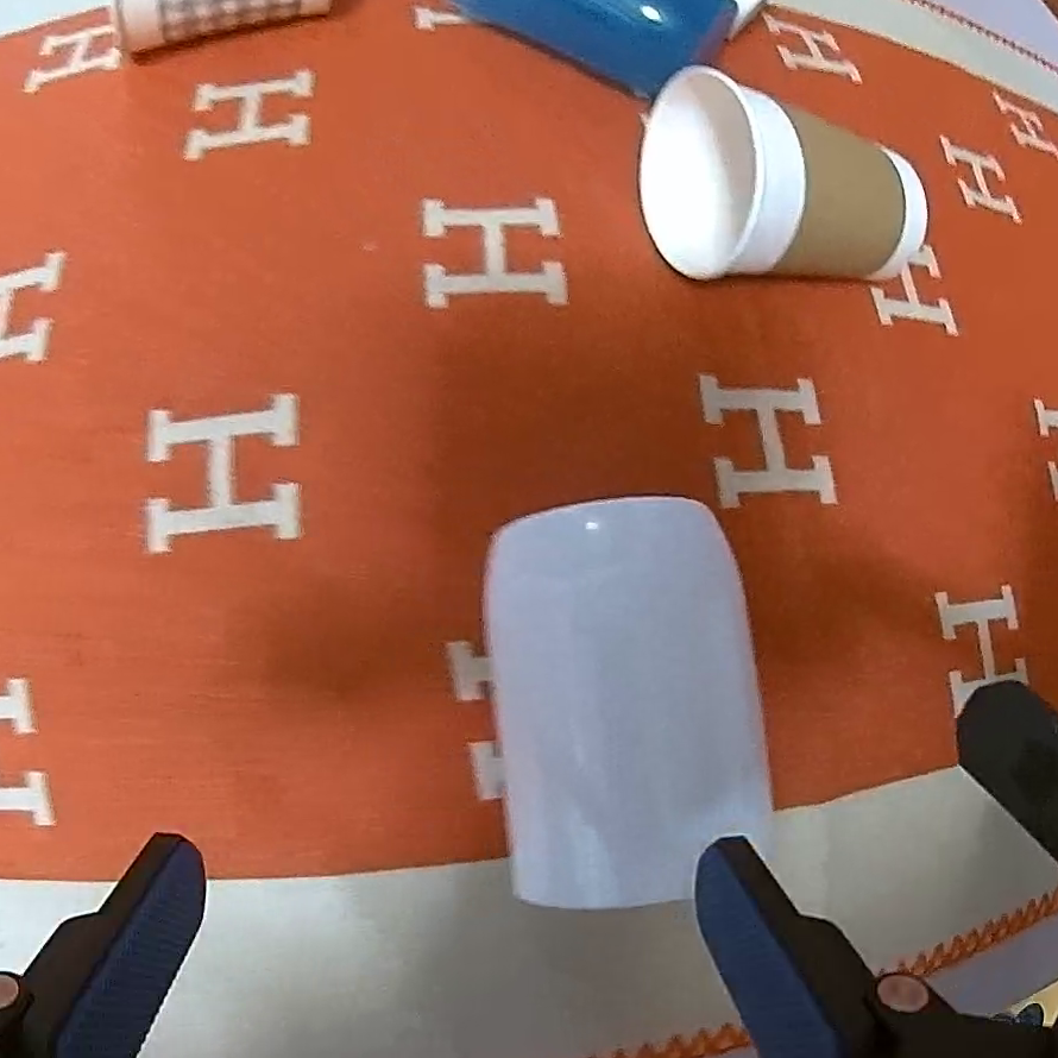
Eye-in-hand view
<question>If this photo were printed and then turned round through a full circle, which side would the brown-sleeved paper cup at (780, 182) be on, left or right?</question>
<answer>Right</answer>
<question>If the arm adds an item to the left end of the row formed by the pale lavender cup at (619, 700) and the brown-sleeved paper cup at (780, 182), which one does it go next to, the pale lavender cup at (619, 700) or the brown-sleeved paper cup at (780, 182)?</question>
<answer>The pale lavender cup</answer>
